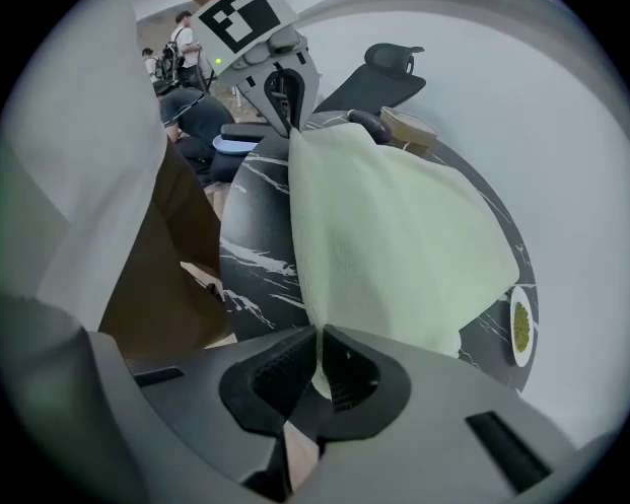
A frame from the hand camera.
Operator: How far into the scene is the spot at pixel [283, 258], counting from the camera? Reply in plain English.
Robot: Measured from the camera, the spot at pixel [283, 258] is 13.8 centimetres away.
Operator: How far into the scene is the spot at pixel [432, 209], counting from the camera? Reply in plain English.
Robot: Measured from the camera, the spot at pixel [432, 209] is 17.5 centimetres away.
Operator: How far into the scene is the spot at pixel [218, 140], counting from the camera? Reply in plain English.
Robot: Measured from the camera, the spot at pixel [218, 140] is 53.6 centimetres away.
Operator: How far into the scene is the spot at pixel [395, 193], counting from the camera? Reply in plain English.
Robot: Measured from the camera, the spot at pixel [395, 193] is 16.7 centimetres away.
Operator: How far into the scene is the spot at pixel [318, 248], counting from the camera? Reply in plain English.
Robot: Measured from the camera, the spot at pixel [318, 248] is 13.3 centimetres away.
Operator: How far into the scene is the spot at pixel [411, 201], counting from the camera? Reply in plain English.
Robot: Measured from the camera, the spot at pixel [411, 201] is 17.3 centimetres away.
